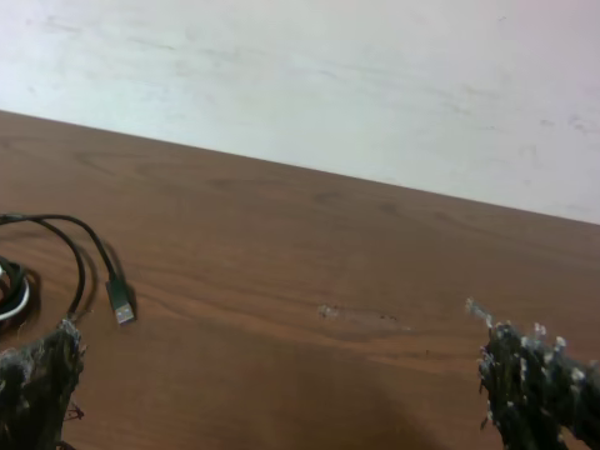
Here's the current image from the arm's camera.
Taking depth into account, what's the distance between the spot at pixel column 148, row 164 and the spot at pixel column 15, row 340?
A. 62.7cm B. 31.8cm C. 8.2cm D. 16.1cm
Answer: B
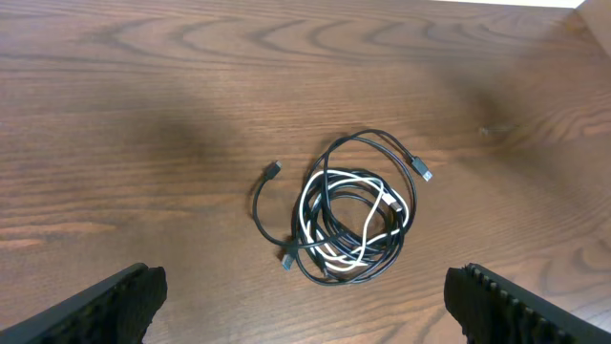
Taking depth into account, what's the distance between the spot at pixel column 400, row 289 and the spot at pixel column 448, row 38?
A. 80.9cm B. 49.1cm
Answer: B
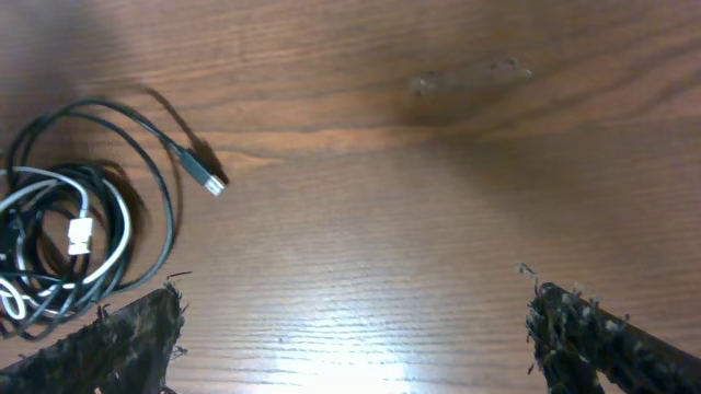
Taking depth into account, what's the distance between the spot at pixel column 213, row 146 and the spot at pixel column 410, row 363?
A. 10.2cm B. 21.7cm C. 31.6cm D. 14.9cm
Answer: B
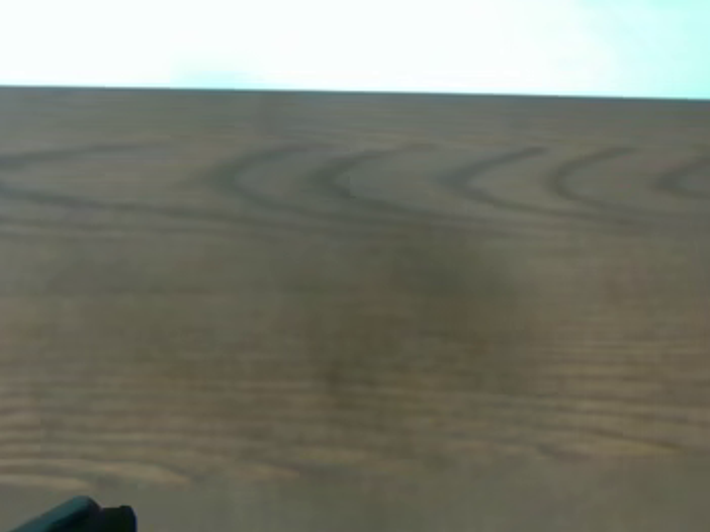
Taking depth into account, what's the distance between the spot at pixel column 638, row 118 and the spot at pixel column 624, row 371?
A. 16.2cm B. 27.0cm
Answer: B
